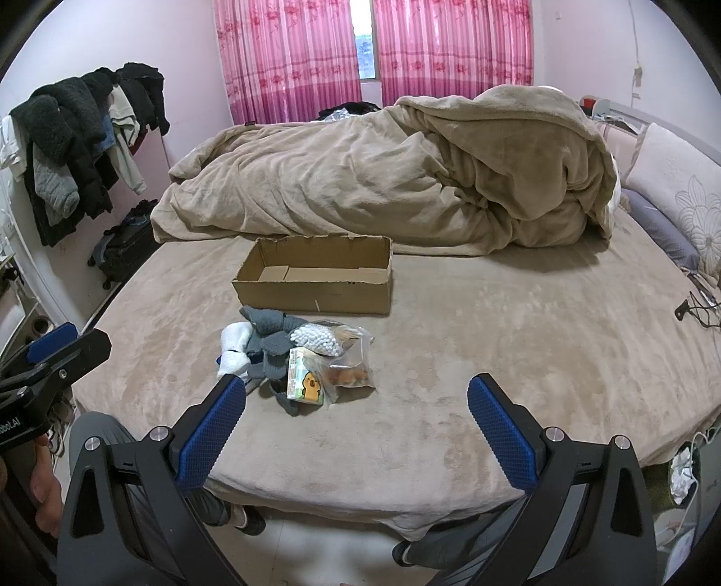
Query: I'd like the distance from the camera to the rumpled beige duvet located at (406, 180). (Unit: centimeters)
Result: 47.5
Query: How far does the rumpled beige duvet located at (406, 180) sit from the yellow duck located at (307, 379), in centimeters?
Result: 38.0
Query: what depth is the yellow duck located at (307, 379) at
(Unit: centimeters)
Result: 31.4
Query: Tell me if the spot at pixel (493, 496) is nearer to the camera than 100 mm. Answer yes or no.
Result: No
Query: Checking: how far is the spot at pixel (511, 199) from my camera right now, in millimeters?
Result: 468
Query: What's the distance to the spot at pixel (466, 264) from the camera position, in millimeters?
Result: 521
